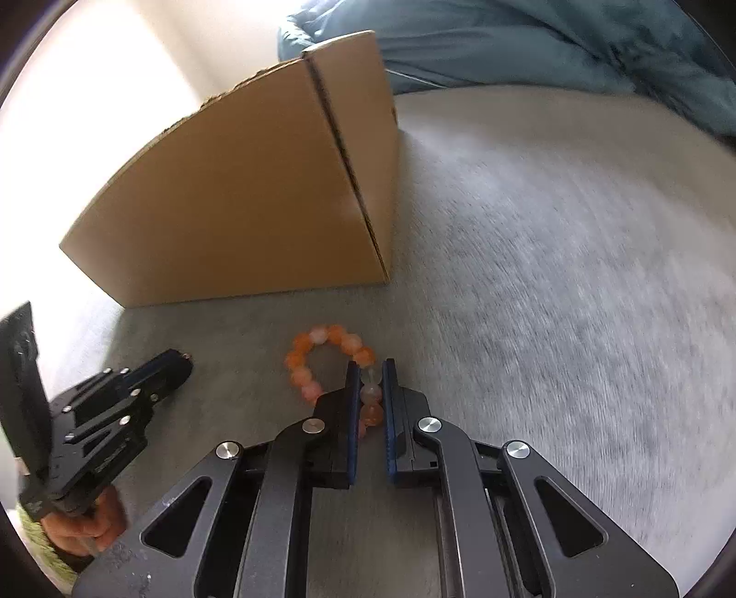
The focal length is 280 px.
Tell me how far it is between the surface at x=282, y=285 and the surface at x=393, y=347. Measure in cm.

About 7.3 centimeters.

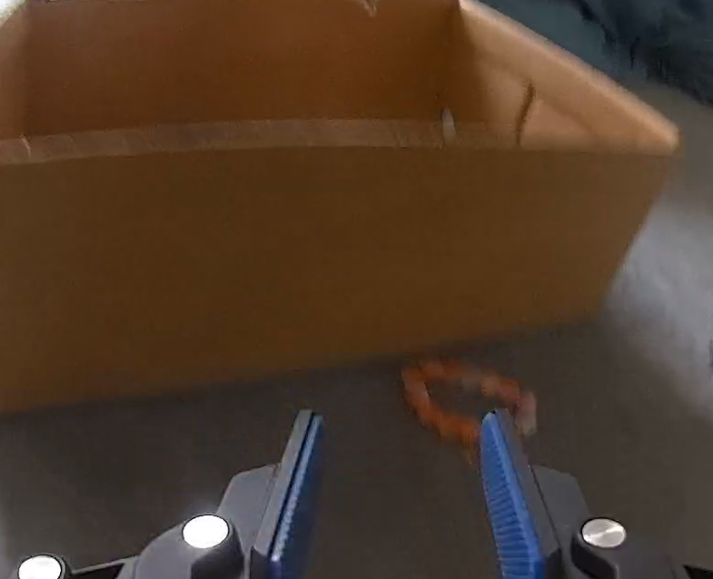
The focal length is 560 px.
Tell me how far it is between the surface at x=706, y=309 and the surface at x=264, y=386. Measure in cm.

About 26.8 centimeters.

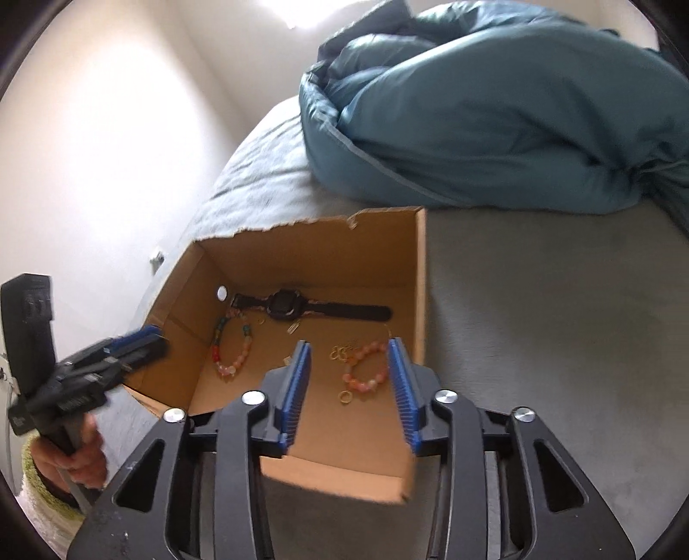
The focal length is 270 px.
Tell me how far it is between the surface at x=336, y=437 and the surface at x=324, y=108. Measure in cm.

About 49.0 centimeters.

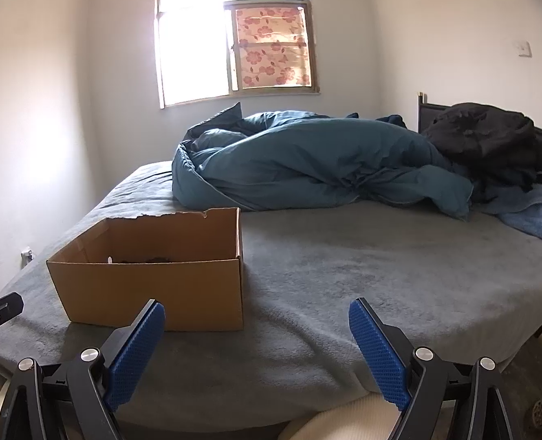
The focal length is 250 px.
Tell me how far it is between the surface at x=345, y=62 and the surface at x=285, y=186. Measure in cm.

About 189.1 centimeters.

